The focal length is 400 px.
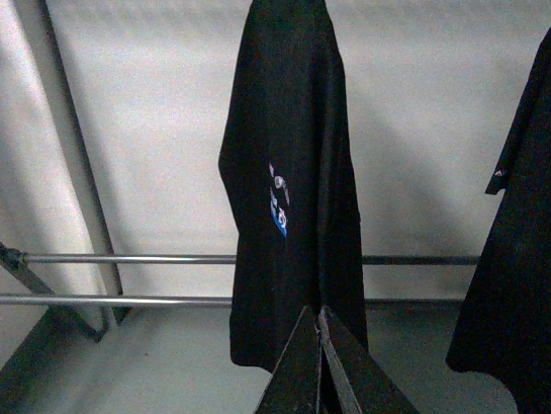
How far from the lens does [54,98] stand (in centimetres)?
117.0

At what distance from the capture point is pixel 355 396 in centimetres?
6.7

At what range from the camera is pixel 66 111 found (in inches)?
48.33

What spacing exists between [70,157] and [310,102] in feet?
4.00

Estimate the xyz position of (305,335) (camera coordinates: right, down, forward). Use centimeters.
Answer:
(0.6, 2.7, 8.3)

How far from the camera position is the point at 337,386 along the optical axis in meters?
0.08

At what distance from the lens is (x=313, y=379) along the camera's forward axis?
7.2 centimetres

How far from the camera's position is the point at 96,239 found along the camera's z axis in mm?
1394

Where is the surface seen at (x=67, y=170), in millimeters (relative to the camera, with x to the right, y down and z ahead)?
(-645, -112, 1242)

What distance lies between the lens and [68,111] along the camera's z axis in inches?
48.55

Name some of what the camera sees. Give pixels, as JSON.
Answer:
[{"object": "black short-sleeved T-shirt", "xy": [294, 179]}]

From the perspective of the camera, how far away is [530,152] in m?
0.65
